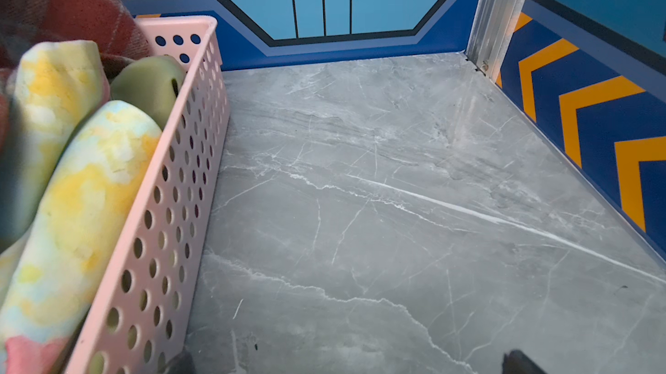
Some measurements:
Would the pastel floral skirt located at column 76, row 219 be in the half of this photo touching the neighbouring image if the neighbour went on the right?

No

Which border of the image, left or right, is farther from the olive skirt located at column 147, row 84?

Right

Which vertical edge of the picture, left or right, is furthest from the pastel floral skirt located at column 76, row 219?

Right

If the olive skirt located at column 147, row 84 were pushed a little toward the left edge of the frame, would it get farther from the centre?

Yes

